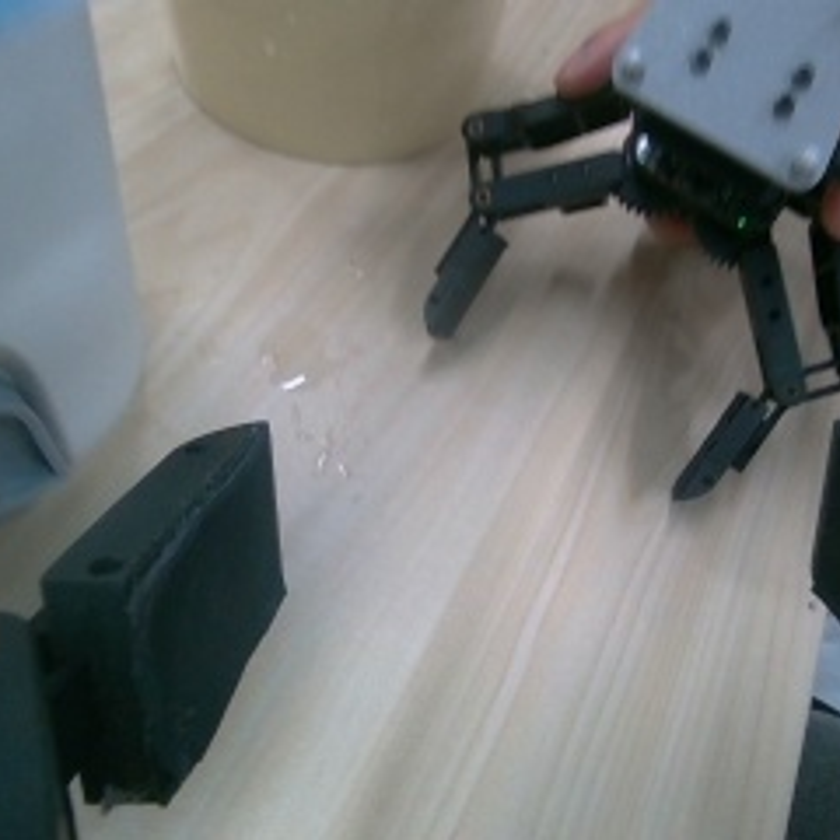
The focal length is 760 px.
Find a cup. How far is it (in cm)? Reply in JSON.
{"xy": [341, 78], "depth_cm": 27.2}
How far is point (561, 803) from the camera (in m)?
0.19
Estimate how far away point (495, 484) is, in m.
0.24
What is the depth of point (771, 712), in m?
0.22
